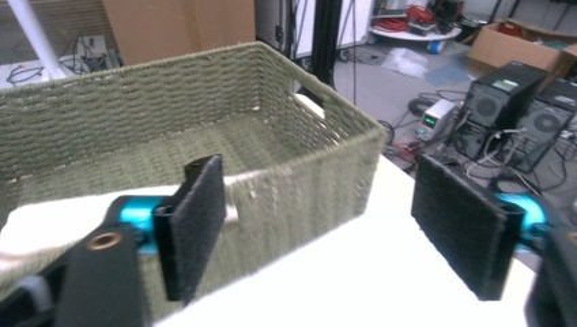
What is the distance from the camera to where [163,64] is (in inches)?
15.06

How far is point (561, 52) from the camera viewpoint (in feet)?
5.847

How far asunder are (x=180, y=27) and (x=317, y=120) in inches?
60.97

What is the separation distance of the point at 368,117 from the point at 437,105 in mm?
1440

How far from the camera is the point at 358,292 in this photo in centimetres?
28.1

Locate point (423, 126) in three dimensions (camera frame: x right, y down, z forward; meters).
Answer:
(0.702, -0.191, 1.525)

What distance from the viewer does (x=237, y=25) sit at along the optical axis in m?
1.771

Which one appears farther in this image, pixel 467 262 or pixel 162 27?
pixel 162 27

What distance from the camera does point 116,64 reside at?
6.291 ft

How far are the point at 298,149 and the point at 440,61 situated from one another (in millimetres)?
2432

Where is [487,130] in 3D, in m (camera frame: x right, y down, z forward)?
(0.906, -0.149, 1.333)

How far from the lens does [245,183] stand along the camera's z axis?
223 mm

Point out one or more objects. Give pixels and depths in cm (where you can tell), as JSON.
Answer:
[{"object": "basket", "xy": [169, 116], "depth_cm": 42.6}, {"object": "cloth", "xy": [55, 218]}]

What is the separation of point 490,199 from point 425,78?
2.373 m

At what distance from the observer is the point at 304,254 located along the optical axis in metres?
0.312

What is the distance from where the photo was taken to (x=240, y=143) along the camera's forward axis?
43.5cm

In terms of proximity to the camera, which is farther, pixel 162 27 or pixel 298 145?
pixel 162 27

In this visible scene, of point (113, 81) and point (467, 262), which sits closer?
point (467, 262)
